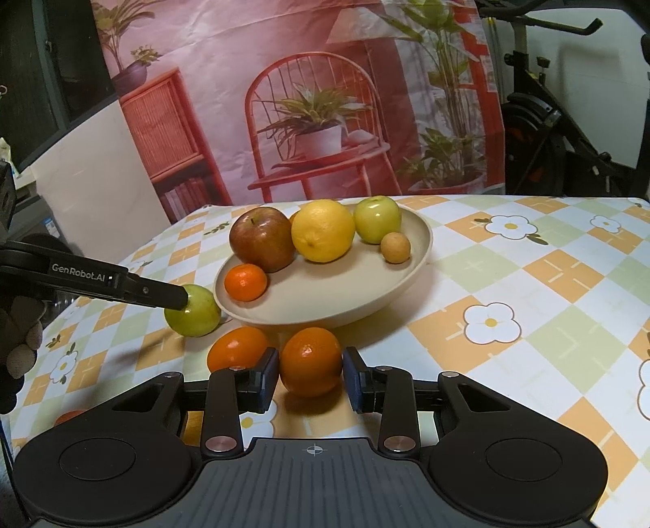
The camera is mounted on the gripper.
**Question:** Which is farther away in this picture, point (x=565, y=193) or point (x=148, y=521)?
**Answer:** I think point (x=565, y=193).

**Question:** I wonder if point (x=428, y=141) is further away from the camera than point (x=173, y=315).
**Answer:** Yep

**Question:** Depth order question: does point (x=510, y=467) come after point (x=550, y=303) going away from the camera?
**Answer:** Nope

**Question:** What's the depth of point (x=404, y=487) in this frame?
**Answer:** I'd say 4 cm.

**Question:** Using depth, how far is point (x=404, y=487) from point (x=173, y=315)?
**Answer:** That's roughly 23 cm.

